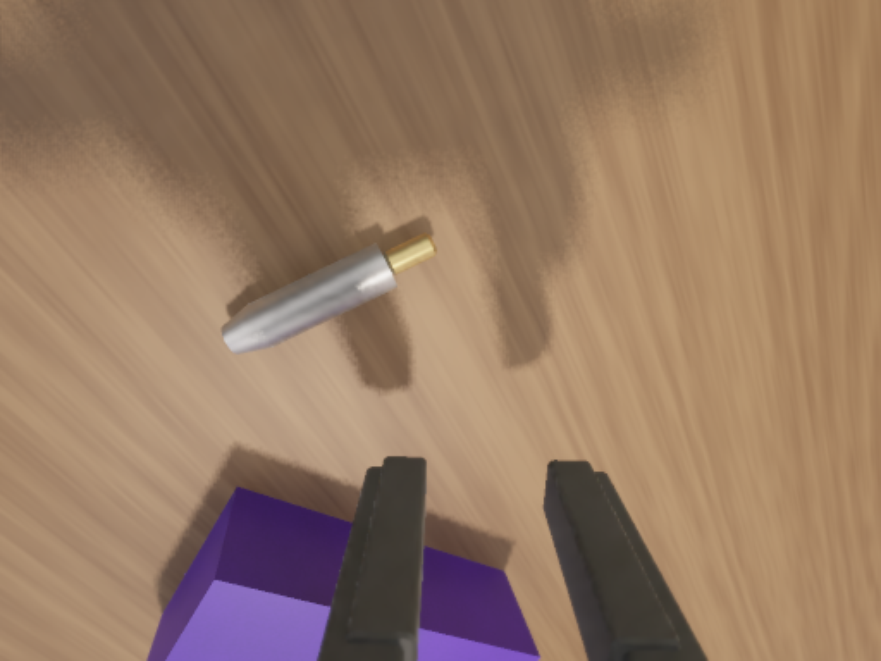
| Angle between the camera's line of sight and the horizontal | 65 degrees |
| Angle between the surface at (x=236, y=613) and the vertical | 90 degrees |
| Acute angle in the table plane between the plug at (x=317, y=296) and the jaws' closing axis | 24 degrees |
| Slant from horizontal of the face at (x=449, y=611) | 90 degrees |
